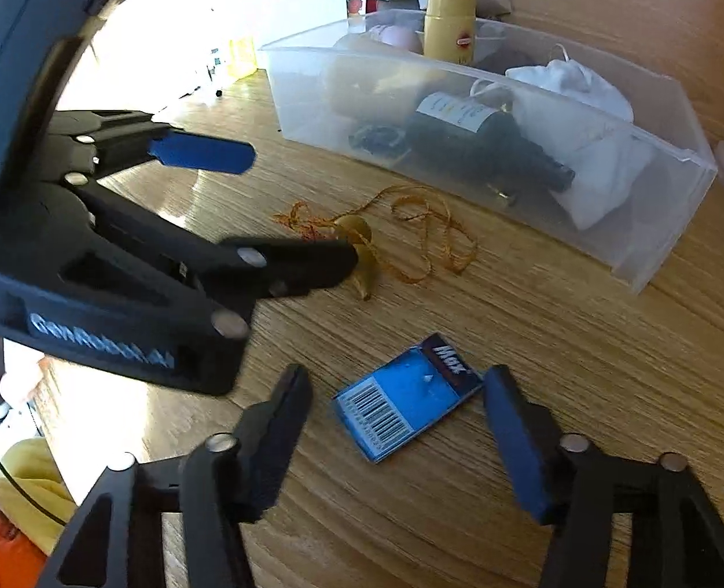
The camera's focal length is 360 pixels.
| depth excess of the surface at (142,435) over the surface at (273,473) (centimetres) | 4 |
| depth excess of the surface at (695,221) over the surface at (202,260) (centimetres) | 8 |
| depth excess of the surface at (319,223) over the surface at (503,384) (centimetres) | 8 |
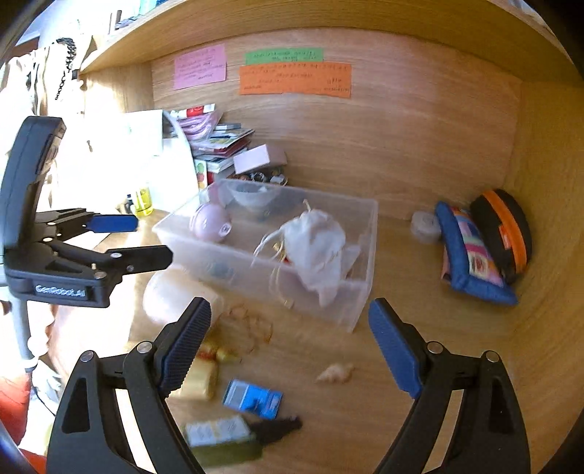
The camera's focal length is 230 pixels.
| depth excess of the surface at (340,84) over the surface at (122,249) (centimetres) | 17 |
| depth excess of the surface at (233,84) over the surface at (450,326) (centimetres) | 14 |
